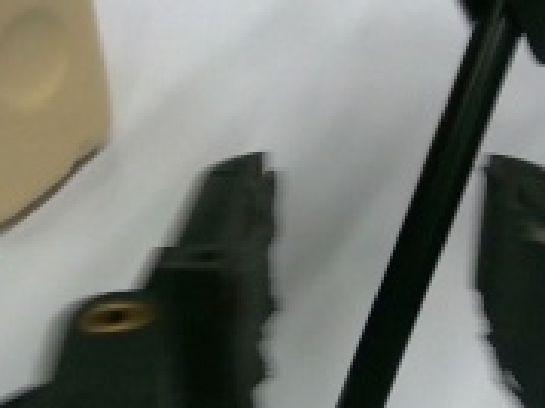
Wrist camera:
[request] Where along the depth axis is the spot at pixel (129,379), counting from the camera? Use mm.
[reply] 65 mm
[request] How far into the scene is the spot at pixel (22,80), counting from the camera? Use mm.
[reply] 218 mm
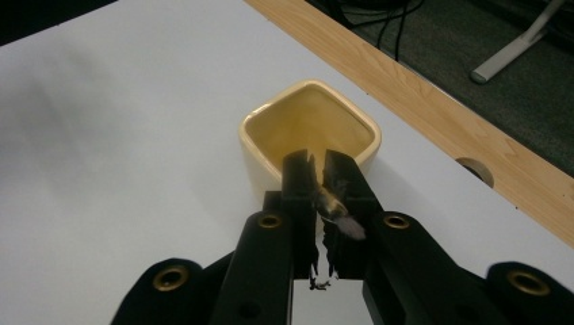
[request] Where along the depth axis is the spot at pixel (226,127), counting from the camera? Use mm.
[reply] 346 mm
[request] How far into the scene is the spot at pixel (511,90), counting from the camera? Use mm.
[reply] 1231 mm
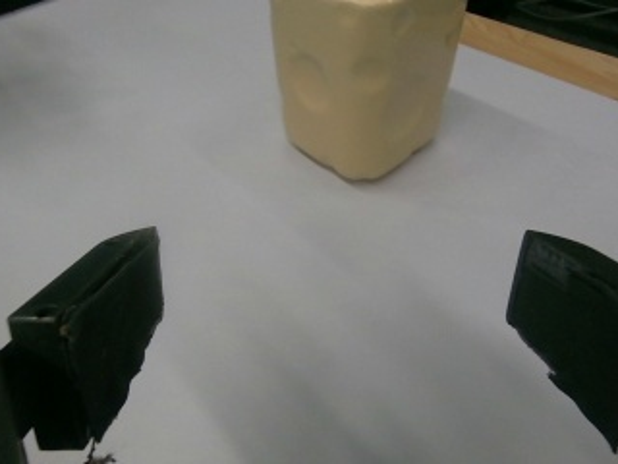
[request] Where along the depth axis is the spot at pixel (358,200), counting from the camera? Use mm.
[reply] 255 mm
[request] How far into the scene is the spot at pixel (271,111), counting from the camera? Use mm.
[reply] 318 mm
